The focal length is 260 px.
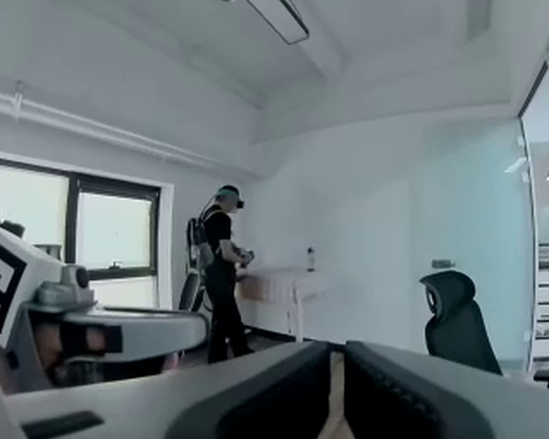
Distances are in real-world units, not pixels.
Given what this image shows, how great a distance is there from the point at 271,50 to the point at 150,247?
257.1 centimetres

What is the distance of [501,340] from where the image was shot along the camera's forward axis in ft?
5.261

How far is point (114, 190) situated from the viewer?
255.7cm

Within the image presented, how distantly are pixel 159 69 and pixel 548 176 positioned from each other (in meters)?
3.956

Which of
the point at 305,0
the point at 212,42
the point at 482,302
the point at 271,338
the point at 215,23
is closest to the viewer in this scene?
the point at 482,302

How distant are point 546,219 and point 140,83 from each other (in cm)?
404.3

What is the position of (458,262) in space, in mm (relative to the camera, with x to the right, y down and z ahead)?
(1610, 397, 1904)

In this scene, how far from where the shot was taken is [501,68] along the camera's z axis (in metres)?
1.717

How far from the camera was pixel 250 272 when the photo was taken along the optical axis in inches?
107.27

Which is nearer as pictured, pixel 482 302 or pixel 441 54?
pixel 482 302

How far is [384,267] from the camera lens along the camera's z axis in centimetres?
234.1

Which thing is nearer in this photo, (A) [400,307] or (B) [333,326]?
(A) [400,307]

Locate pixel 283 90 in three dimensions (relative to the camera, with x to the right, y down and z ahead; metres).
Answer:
(0.058, -1.746, 3.362)

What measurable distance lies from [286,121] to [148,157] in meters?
1.675

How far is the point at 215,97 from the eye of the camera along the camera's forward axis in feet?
10.170

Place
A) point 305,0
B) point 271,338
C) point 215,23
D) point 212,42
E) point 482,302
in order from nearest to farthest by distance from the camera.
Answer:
point 482,302 < point 305,0 < point 215,23 < point 212,42 < point 271,338

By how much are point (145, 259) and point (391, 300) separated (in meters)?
2.632

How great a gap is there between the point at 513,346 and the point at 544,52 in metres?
2.392

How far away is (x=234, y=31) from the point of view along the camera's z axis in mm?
2487

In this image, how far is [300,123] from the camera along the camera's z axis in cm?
312.2

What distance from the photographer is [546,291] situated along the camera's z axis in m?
1.521

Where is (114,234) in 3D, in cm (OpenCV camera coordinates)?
(-163.7, 15.2, 259.7)
